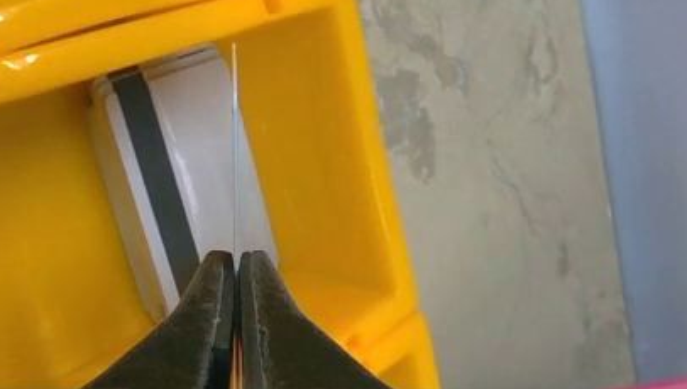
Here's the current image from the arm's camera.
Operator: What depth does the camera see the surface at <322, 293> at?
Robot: 10.6 inches
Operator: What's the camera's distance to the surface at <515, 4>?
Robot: 17.4 inches
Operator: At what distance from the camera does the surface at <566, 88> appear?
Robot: 19.2 inches
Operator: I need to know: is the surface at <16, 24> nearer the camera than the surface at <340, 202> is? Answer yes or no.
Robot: yes
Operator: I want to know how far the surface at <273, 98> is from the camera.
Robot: 10.2 inches
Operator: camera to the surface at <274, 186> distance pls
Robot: 10.9 inches
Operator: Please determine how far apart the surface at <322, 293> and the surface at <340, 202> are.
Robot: 1.5 inches
